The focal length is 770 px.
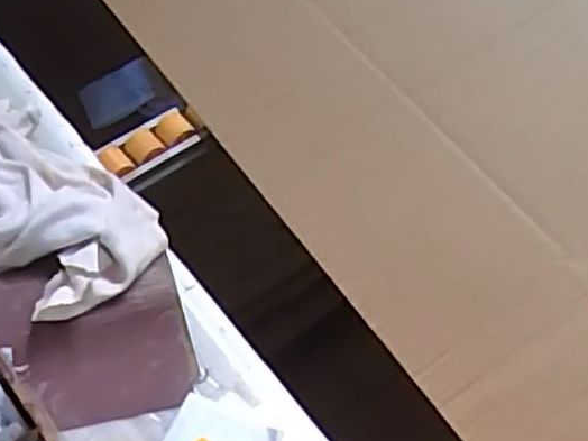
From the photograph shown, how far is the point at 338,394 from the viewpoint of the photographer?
3.094 ft

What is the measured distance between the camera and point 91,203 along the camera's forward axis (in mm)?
492

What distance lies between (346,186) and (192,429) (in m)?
0.237

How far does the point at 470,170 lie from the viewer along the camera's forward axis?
0.556 metres

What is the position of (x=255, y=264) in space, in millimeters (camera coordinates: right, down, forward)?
(-55, 62, 1088)

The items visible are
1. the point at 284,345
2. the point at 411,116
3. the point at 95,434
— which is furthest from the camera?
the point at 284,345

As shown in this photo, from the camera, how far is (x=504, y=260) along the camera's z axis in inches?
20.95

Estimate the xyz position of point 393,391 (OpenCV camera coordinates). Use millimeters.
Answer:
(115, 200, 919)

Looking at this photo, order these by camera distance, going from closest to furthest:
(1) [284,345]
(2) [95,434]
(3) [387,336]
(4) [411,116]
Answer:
(2) [95,434] < (3) [387,336] < (4) [411,116] < (1) [284,345]

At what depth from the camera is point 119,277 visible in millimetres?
486

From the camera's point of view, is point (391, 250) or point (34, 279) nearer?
point (34, 279)

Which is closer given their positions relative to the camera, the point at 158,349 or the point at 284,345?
the point at 158,349

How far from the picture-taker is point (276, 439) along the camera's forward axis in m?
0.433

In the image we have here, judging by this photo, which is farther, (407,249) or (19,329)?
(407,249)

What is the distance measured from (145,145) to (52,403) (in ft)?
0.763

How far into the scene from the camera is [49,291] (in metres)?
0.471

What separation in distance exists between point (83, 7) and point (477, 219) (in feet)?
1.676

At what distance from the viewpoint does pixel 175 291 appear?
0.494 metres

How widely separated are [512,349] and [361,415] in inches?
17.14

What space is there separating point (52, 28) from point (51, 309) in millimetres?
525

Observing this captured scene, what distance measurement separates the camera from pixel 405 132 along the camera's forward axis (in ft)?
1.897

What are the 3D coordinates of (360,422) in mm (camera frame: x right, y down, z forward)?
(77, 236, 915)
